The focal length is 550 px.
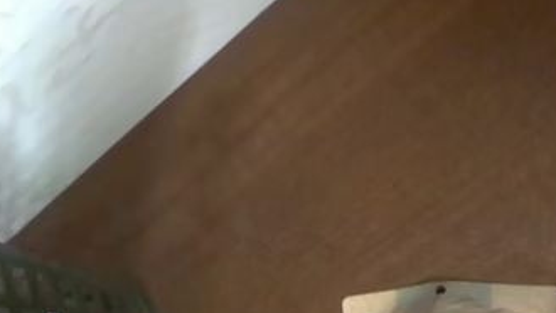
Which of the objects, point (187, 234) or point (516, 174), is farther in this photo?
point (187, 234)

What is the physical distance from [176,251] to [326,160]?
172 mm

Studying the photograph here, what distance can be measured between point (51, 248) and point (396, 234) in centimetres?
39.0

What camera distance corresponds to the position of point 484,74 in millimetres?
449

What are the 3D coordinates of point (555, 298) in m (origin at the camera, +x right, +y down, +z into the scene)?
(0.183, 0.095, 0.382)

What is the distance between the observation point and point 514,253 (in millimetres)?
403

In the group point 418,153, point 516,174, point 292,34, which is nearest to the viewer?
point 516,174

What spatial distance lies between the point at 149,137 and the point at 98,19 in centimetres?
15.5

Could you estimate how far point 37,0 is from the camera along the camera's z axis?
42.5cm

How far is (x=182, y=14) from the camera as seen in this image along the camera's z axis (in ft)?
1.69

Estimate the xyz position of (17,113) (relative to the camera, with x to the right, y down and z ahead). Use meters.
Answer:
(-0.250, -0.041, 0.502)

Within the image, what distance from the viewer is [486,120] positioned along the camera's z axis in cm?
43.8

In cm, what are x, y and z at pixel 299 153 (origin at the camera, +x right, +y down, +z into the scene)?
(1.7, -0.2, 50.0)

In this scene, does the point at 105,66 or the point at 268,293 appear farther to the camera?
the point at 105,66

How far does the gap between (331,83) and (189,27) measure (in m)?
0.15

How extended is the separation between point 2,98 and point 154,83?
0.15 metres

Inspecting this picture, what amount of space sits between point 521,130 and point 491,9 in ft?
0.35

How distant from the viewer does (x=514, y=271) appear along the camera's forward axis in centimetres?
40.0

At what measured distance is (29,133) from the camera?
53.0 centimetres

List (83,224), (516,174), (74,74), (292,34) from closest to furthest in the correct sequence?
(516,174) → (74,74) → (292,34) → (83,224)

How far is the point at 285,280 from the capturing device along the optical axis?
471 millimetres

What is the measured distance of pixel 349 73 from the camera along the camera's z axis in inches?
19.72
